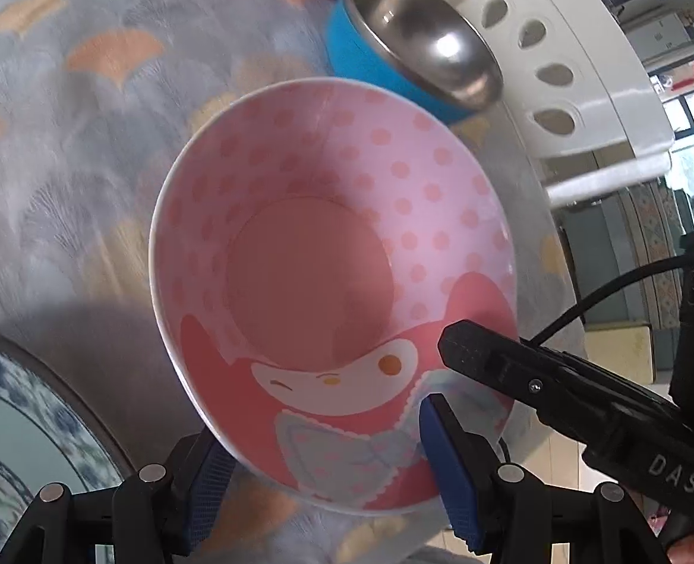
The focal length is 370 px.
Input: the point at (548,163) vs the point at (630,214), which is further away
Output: The point at (630,214)
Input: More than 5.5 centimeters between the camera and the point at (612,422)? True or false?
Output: True
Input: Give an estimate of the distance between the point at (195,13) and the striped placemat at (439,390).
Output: I can't see the striped placemat here.
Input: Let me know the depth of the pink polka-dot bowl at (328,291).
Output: 15.6 centimeters
